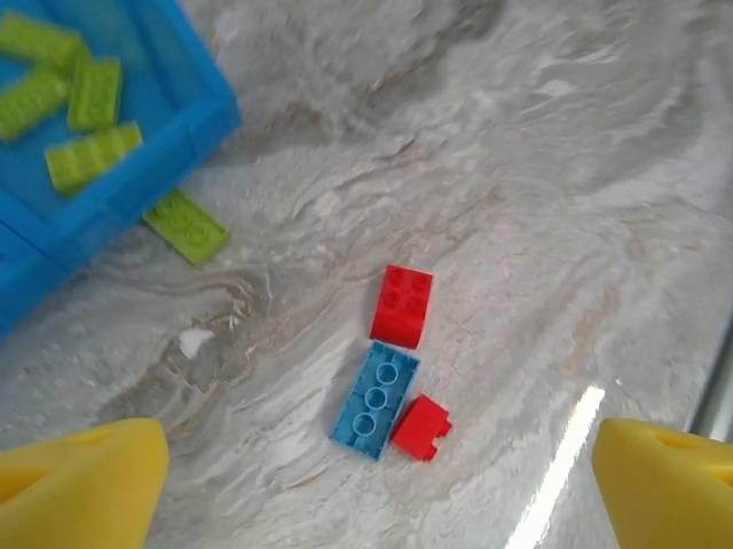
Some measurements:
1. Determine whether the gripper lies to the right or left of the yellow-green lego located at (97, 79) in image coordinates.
Right.
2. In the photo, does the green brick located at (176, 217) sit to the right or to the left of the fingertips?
Left.
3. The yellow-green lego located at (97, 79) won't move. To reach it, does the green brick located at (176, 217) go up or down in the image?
Up.
